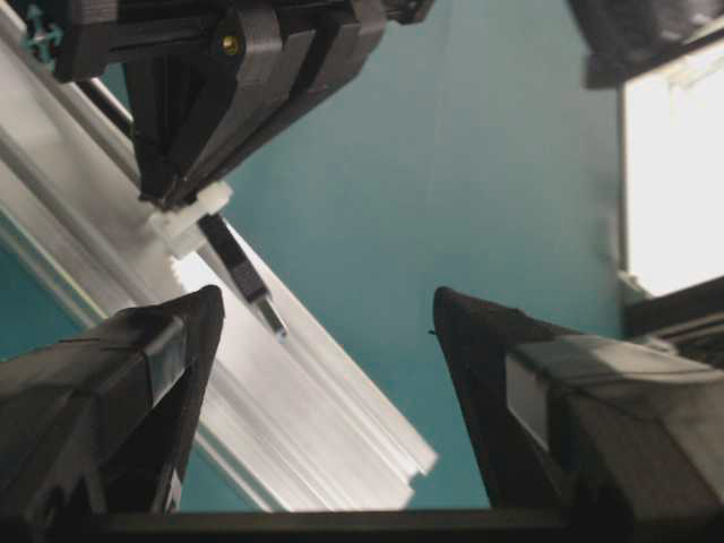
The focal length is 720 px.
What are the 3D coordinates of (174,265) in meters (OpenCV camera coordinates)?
(-0.061, 0.000, 0.254)

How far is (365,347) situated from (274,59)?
170 mm

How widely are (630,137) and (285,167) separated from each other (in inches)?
9.73

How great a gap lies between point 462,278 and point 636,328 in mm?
109

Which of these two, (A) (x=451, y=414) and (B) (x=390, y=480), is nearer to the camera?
(B) (x=390, y=480)

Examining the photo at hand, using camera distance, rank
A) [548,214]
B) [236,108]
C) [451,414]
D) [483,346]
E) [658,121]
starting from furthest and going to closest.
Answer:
[658,121], [548,214], [451,414], [236,108], [483,346]

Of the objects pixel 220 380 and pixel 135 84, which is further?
pixel 220 380

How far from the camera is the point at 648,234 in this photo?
0.434 meters

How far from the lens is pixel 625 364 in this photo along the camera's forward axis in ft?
0.311

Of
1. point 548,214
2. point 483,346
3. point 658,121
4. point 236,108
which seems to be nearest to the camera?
point 483,346

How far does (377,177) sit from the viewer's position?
1.125 ft

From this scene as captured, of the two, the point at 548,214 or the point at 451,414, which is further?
the point at 548,214

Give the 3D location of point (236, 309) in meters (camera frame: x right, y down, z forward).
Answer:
(-0.041, 0.016, 0.261)

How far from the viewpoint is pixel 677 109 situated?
1.603 ft

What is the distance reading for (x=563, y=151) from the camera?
41.5 centimetres

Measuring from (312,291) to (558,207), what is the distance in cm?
16.5

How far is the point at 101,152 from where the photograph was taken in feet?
0.832

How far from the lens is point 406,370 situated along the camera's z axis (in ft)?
1.052

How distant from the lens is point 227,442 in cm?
24.5

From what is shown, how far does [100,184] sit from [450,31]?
229mm

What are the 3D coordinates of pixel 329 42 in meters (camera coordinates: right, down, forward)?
(-0.005, -0.056, 0.180)

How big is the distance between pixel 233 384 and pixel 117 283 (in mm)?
53

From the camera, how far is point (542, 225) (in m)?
0.389
